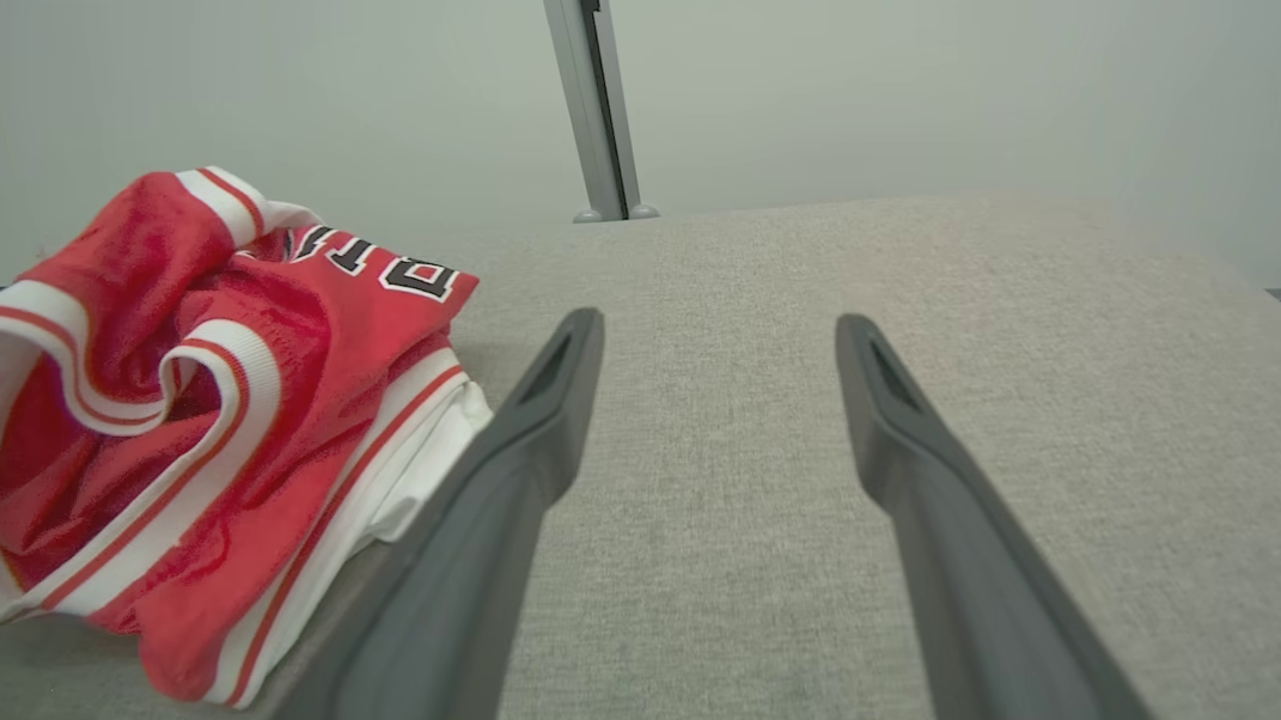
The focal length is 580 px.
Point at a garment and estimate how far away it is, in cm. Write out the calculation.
Pixel: (205, 386)
Endpoints: (140, 635), (278, 203)
Size in pixels = √((278 − 140)² + (635 − 203)²) = 454 px
Actual size ≈ 14.6 cm
Distance = focal length × actual size / size in pixels = 580 × 14.6 / 454 = 18.7 cm
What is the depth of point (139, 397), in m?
0.181
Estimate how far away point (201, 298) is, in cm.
18.5
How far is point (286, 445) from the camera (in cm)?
18.3
